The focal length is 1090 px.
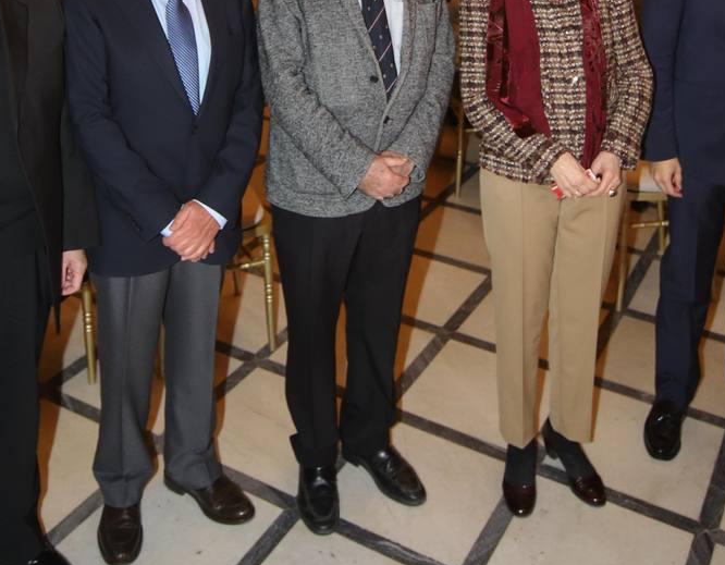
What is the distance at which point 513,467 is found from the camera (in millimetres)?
2850

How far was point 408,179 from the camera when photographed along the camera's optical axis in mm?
2484

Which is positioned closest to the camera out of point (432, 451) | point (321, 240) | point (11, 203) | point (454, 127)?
point (11, 203)

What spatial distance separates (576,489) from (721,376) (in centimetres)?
92

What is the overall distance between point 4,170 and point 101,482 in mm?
890

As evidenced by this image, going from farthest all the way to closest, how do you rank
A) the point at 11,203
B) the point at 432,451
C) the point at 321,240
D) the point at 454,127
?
the point at 454,127 → the point at 432,451 → the point at 321,240 → the point at 11,203

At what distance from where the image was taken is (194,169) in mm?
2427

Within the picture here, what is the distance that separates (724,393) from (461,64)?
1.56 m

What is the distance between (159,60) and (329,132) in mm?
397

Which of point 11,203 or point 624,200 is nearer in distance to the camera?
point 11,203

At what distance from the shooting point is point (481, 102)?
2.50 m

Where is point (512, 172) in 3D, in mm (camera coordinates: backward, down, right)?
(-2508, -254, 345)

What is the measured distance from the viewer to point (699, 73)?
286cm

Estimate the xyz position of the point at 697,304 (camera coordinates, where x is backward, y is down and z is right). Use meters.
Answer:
(-3.10, 0.06, 0.94)

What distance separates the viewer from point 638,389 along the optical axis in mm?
3495

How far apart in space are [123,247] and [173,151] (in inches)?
9.4

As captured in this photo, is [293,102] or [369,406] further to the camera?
[369,406]

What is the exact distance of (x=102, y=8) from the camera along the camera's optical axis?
226 cm

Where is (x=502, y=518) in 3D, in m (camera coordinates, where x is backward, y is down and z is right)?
(-2.84, 0.60, 0.36)

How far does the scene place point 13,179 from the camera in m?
2.11

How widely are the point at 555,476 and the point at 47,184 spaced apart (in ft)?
5.28

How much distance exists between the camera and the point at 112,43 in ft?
7.44

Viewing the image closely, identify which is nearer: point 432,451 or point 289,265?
point 289,265
